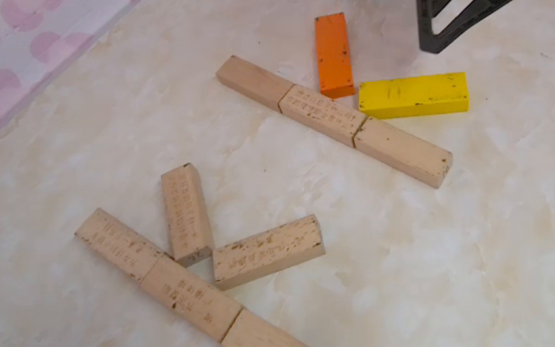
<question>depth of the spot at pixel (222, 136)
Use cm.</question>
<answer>I'd estimate 42.8 cm.</answer>
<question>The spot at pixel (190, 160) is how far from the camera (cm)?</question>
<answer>Around 42.6 cm.</answer>
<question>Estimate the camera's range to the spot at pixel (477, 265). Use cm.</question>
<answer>Its depth is about 29.8 cm.</answer>
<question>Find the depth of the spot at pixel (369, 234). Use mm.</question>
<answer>338 mm.</answer>
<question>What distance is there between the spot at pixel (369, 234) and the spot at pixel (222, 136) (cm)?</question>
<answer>I get 15.9 cm.</answer>
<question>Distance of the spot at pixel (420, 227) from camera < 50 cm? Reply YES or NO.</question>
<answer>YES</answer>
